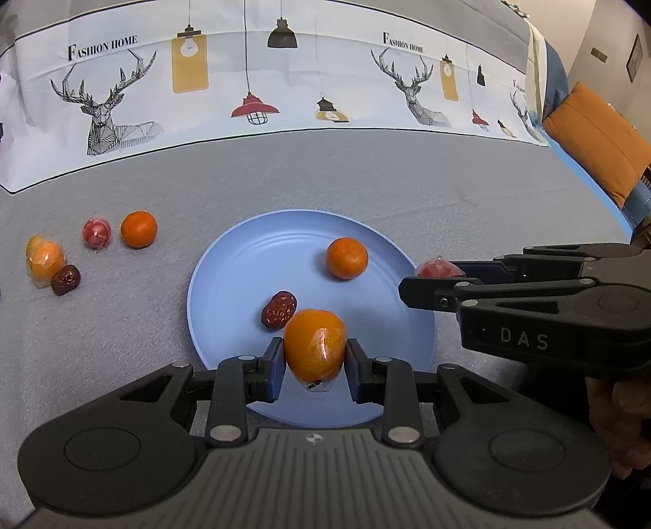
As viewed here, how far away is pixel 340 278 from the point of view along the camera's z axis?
10.80 inches

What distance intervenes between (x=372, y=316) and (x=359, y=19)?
0.600m

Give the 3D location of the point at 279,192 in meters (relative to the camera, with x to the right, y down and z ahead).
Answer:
(-0.042, -0.093, 0.342)

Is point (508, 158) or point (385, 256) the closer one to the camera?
point (385, 256)

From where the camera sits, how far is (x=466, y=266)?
7.09 inches

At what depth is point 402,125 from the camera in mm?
540

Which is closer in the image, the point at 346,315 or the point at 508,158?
the point at 346,315

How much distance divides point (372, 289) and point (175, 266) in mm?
181

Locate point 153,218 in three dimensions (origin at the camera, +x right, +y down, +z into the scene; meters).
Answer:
(-0.157, -0.052, 0.259)

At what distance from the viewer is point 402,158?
453 millimetres

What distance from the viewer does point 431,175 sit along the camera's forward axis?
438 millimetres

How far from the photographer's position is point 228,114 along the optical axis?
0.422 metres

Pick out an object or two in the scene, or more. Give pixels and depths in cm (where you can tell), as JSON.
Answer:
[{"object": "wrapped red fruit", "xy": [438, 269], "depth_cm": 17.5}, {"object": "tangerine", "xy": [347, 257], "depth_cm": 25.9}, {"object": "orange cushion", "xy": [602, 138]}, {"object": "light blue plate", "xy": [228, 285], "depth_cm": 24.5}, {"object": "dark red date", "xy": [279, 309], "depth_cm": 22.7}, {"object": "wrapped orange fruit", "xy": [314, 346], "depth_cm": 13.7}]

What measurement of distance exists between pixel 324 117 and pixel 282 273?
0.349m

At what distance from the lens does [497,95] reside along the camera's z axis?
71.3 cm

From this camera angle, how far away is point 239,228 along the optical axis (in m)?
0.261

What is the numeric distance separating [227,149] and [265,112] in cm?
12.1

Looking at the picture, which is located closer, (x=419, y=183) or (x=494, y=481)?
(x=494, y=481)
